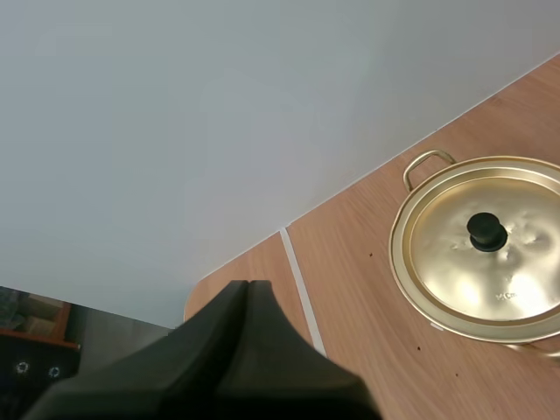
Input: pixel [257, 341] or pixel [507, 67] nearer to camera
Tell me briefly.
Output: Going with pixel [257, 341].
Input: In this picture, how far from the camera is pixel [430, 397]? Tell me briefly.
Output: Around 31.7 cm.
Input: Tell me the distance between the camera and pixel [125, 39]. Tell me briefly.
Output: 29.8 cm or so.
